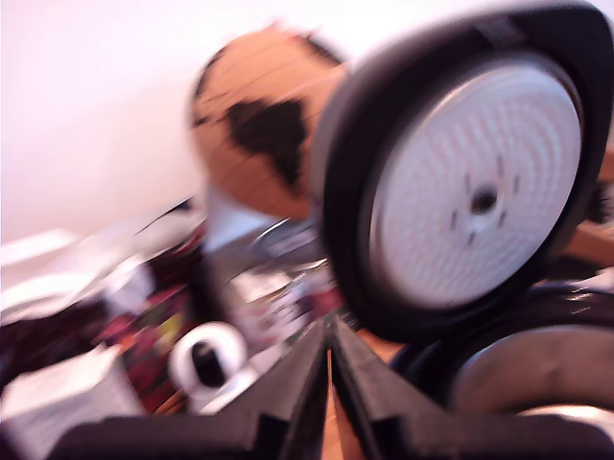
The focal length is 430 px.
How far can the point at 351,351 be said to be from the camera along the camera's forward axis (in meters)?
0.105

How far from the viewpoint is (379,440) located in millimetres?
68

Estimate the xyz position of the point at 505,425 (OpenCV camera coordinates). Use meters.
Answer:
(0.025, 0.025, 0.055)

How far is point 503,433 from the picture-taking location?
2.12 inches

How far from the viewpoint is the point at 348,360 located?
10.0 cm

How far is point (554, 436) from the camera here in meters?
0.053

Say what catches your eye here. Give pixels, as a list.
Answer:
- white tape roll [206, 358]
- brown globe [253, 120]
- open lid [469, 186]

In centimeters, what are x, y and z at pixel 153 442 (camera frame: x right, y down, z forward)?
(-1.9, 2.7, 5.4)

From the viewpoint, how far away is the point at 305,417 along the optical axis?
0.089m

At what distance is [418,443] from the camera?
0.173ft

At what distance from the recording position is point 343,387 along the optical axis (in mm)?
100

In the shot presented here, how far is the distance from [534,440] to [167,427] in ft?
0.150
